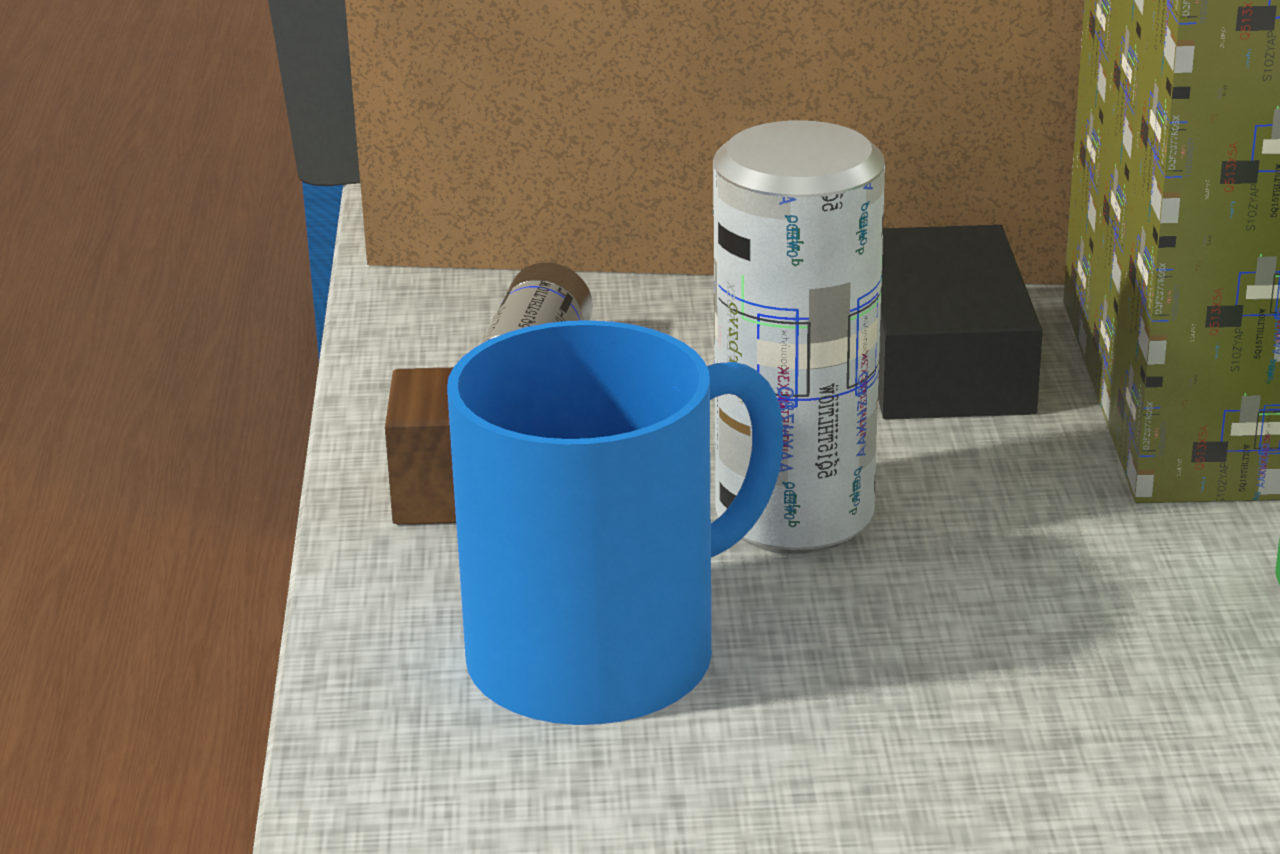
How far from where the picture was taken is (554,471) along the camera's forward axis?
0.682 meters

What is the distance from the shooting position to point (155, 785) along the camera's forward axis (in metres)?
2.252

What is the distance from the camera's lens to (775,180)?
2.426 ft

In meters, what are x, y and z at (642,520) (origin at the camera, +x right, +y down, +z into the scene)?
(0.001, 0.026, 0.694)

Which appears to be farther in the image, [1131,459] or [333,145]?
[333,145]

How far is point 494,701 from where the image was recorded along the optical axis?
2.409 feet

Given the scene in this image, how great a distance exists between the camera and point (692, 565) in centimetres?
71.7

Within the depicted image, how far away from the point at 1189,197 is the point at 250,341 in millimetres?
2354

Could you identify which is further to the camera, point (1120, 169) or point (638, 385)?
point (1120, 169)

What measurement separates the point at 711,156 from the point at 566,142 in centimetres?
5.7

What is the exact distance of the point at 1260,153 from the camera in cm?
76.4

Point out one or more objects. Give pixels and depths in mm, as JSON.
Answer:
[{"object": "box", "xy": [955, 326], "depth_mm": 867}, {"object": "can", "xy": [801, 322], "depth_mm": 758}]

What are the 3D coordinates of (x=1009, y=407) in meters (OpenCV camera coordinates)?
(0.133, -0.007, 0.880)

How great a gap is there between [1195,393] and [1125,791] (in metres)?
0.168

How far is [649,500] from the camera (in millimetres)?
693

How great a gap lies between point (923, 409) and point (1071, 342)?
0.085m

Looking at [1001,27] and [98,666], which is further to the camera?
[98,666]

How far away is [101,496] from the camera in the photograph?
8.893 feet
